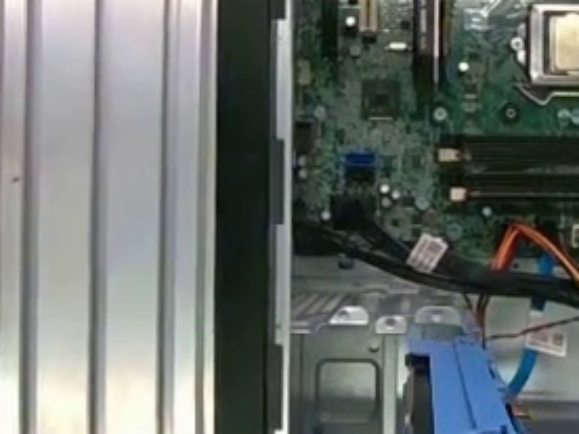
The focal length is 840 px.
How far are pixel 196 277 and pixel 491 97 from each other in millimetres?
198

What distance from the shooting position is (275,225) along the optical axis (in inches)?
12.29

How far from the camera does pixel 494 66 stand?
0.45m

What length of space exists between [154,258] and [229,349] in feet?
0.64

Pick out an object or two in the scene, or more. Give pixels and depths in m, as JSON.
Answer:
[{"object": "green motherboard", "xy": [548, 13], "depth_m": 0.442}]

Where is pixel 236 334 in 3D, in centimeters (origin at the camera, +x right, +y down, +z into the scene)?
(-1.9, 4.3, 31.1)

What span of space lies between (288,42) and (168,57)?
7.75 inches

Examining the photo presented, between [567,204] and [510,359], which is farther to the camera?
[567,204]

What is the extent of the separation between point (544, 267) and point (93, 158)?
0.871ft

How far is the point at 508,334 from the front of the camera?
1.332 ft

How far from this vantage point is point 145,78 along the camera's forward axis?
1.637 feet

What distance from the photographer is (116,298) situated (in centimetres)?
50.1

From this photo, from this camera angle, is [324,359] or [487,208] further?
[324,359]

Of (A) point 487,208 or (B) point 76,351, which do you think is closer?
(A) point 487,208

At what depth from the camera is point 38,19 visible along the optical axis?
20.11 inches

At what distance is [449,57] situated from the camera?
1.486 ft

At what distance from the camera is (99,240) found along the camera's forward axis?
505mm

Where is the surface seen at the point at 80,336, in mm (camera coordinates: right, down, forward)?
(-119, 69, 504)
